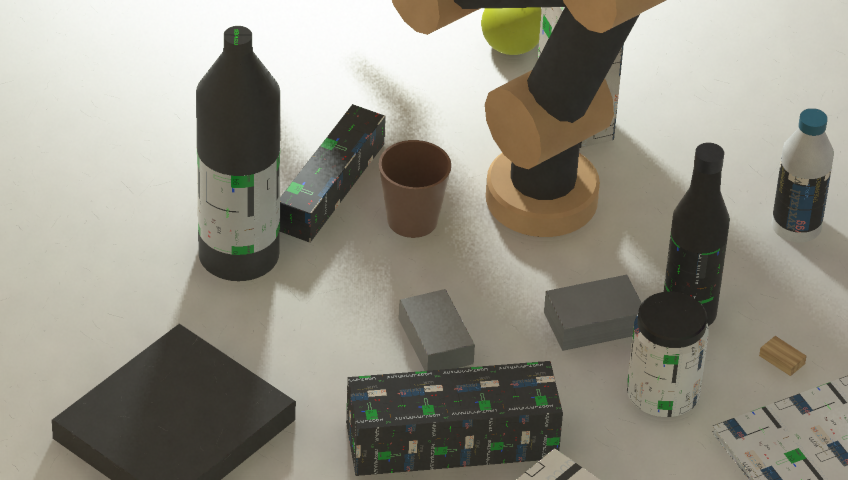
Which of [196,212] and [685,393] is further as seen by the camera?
[196,212]

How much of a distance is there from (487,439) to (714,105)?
24.75 inches

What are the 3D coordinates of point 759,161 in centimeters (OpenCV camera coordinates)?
(37.9, -8.9, 372.2)

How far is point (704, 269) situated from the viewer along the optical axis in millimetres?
3462

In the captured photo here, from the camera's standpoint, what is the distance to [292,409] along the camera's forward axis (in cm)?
339.3

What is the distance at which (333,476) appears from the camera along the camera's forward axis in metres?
3.356

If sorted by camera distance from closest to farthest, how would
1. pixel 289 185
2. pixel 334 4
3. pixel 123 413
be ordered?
1. pixel 123 413
2. pixel 289 185
3. pixel 334 4

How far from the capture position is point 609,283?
3.524m

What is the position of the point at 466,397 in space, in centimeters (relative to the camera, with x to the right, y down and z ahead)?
(4.3, 16.0, 334.5)

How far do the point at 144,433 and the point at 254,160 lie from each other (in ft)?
1.024

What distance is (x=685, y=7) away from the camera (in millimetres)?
3913

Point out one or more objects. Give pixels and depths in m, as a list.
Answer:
- block [592,312]: 3.491 m

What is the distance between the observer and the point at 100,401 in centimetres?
337.8

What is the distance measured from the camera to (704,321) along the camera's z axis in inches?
132.60

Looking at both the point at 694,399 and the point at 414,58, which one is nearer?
the point at 694,399

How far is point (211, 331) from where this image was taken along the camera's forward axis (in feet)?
11.477

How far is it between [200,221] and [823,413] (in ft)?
2.271

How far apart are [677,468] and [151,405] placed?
1.783ft
